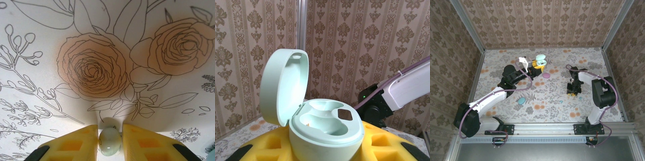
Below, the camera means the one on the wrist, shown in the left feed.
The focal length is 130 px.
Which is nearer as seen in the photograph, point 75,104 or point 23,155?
point 75,104

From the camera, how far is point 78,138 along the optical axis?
0.071m

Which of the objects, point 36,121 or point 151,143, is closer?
point 151,143

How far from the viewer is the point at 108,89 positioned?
0.074 meters

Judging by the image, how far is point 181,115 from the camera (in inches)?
3.09

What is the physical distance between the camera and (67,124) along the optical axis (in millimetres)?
99

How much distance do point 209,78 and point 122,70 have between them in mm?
42

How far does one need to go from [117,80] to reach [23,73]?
0.176ft

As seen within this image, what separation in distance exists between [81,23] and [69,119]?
0.224 ft

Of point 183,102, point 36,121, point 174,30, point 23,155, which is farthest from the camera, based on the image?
point 23,155

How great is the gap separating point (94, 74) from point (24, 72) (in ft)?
0.134

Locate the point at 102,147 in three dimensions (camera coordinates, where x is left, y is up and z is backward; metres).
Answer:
(0.004, -0.045, -0.088)

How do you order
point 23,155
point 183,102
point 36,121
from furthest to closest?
1. point 23,155
2. point 36,121
3. point 183,102

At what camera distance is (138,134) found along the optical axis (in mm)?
74

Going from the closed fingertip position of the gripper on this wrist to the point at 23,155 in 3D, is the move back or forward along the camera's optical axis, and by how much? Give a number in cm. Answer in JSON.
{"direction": "forward", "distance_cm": 4.8}

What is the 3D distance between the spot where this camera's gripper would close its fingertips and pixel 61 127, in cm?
3.9

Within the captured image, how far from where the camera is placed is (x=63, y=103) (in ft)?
0.279

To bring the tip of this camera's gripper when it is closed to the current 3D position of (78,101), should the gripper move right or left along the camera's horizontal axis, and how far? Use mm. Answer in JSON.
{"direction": "left", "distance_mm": 20}

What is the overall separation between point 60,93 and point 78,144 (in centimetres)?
3.1

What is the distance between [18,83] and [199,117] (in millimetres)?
112

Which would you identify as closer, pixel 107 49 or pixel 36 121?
pixel 107 49

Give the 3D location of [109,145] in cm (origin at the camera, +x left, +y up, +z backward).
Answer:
(-0.1, -4.3, -8.7)

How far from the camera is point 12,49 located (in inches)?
2.62

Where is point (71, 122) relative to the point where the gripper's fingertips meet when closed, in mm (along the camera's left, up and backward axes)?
(28, 5, -3)

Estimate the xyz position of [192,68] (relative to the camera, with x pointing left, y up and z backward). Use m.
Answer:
(-0.039, 0.006, -0.061)

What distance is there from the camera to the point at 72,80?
0.074m

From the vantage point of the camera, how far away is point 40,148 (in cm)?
6.2
